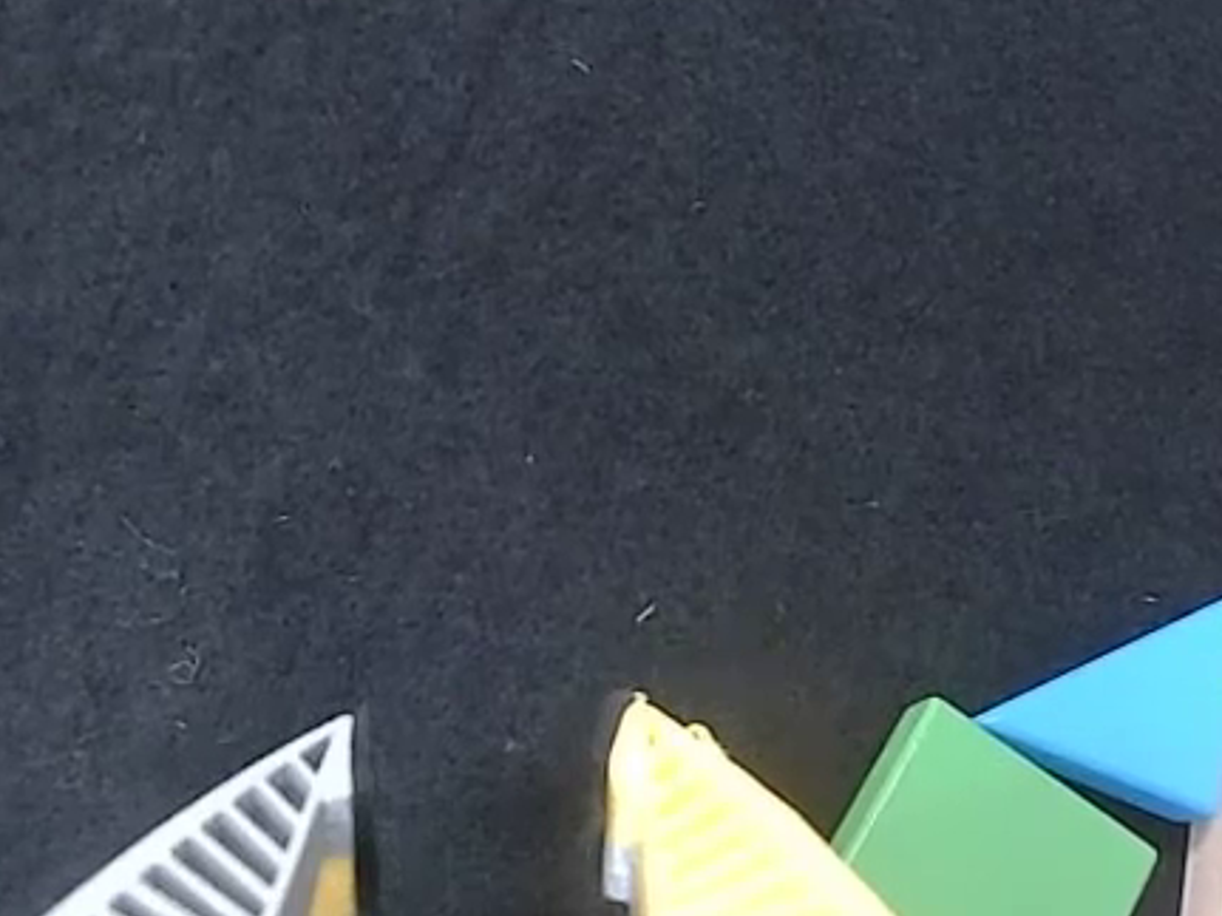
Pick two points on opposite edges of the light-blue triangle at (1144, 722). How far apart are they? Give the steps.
Real span ≈ 2.5 cm
Opposite edges: (1110, 650), (1191, 822)
Span in pixels = sqrt((1191 - 1110)^2 + (822 - 650)^2) = 190 px
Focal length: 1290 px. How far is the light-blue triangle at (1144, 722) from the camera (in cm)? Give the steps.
Depth = focal length * real span / span in pixels = 1290 * 2.5 / 190 = 17.0 cm
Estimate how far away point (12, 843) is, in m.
0.16
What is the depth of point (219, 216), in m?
0.19
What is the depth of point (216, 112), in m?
0.20
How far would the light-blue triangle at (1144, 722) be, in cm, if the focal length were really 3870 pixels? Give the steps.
Depth = focal length * real span / span in pixels = 3870 * 2.5 / 190 = 50.9 cm
